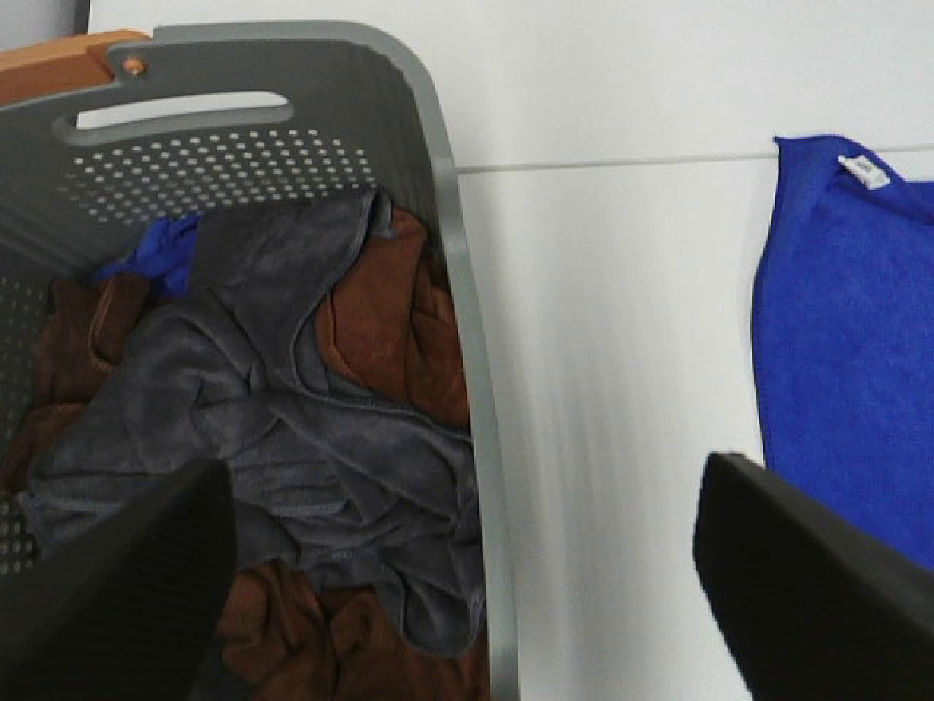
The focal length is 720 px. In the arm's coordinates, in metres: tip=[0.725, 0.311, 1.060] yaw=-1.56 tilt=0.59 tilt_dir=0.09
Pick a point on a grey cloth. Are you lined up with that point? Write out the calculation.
Grey cloth: at (279, 440)
Spot straight below the gripper: (478, 491)
Error right in the picture ≈ -0.112 m
Error up in the picture ≈ 0.027 m
Picture right, in the arm's axes = (cos(yaw), sin(yaw)) = (cos(-1.56), sin(-1.56)) = (0.011, -1.000)
Picture up, in the arm's axes = (-sin(yaw), cos(yaw)) = (1.000, 0.011)
Move = error right × picture right + error up × picture up = -0.112 × (0.011, -1.000) + 0.027 × (1.000, 0.011) = (0.026, 0.112) m
Goal = tip + move = (0.725, 0.311) + (0.026, 0.112) = (0.751, 0.423) m
Length of the move = √(0.026² + 0.112²) = 0.115 m
Lined up (within 0.02 m)? 0.115 ≥ 0.02, so no
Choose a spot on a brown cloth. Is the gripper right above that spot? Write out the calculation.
Brown cloth: at (402, 329)
Spot straight below the gripper: (478, 491)
Error right in the picture ≈ -0.044 m
Error up in the picture ≈ 0.089 m
Picture right, in the arm's axes = (cos(yaw), sin(yaw)) = (cos(-1.56), sin(-1.56)) = (0.011, -1.000)
Picture up, in the arm's axes = (-sin(yaw), cos(yaw)) = (1.000, 0.011)
Move = error right × picture right + error up × picture up = -0.044 × (0.011, -1.000) + 0.089 × (1.000, 0.011) = (0.089, 0.045) m
Goal = tip + move = (0.725, 0.311) + (0.089, 0.045) = (0.814, 0.356) m
Length of the move = √(0.089² + 0.045²) = 0.100 m
Lined up (within 0.02 m)? 0.100 ≥ 0.02, so no
